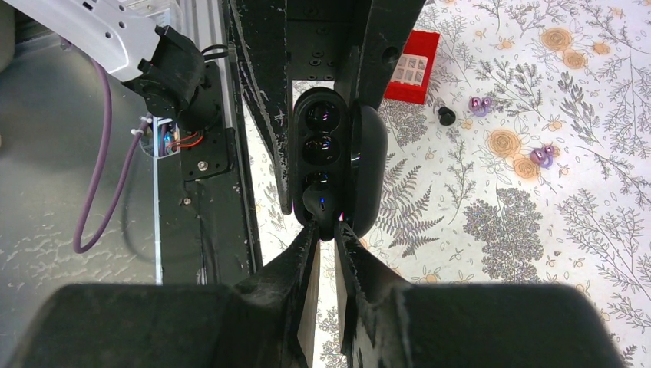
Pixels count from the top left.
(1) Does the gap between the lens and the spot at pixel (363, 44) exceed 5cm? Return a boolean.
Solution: True
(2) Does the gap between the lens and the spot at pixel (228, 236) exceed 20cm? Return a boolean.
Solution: True
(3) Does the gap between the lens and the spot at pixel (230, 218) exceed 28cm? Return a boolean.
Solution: True
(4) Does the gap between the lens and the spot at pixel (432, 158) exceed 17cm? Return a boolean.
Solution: True
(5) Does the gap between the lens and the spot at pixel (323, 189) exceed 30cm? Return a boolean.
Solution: False
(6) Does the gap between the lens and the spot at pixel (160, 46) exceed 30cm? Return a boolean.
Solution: True
